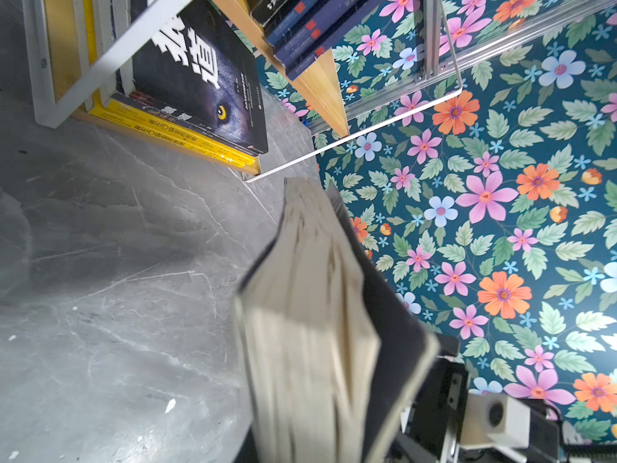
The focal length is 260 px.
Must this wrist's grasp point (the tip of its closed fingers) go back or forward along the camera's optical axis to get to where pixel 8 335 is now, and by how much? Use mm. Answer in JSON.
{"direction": "forward", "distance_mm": 91}

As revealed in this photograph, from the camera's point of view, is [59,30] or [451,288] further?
[451,288]

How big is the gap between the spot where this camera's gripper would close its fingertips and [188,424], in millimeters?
284

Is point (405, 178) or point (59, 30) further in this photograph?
point (405, 178)

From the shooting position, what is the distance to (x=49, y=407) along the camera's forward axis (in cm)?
19.6

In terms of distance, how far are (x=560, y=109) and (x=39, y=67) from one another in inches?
39.19

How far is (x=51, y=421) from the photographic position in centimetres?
19.5

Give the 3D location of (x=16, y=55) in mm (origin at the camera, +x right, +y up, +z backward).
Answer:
(-254, 144, -224)

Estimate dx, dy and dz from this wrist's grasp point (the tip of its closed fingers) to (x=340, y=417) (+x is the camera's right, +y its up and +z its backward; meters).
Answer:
(0.008, 0.014, 0.037)

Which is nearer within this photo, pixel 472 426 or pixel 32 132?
pixel 32 132

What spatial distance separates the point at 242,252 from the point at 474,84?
790 millimetres

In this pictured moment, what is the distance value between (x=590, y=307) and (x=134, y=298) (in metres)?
0.97

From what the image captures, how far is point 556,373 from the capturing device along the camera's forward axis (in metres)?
0.67

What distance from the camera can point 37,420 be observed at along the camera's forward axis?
189 mm

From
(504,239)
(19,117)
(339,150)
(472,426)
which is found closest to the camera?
(19,117)

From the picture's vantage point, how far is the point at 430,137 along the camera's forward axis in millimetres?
794

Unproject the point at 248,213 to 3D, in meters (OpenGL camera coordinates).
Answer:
(-0.111, 0.031, -0.475)

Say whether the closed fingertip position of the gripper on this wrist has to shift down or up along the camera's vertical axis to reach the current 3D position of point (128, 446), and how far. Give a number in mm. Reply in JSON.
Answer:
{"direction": "down", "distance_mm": 135}

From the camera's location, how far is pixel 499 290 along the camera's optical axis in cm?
72.2

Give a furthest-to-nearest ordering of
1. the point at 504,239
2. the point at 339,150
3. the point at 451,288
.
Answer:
the point at 339,150, the point at 451,288, the point at 504,239

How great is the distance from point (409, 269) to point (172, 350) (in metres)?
0.71

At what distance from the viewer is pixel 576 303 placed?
0.65 m

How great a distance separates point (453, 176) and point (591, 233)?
0.34 meters

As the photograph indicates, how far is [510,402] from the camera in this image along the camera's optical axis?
22.5cm

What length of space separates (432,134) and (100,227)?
83.9 centimetres

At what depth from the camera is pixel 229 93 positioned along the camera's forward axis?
0.34 meters

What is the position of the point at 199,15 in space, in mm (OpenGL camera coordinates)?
(-126, 235, -302)
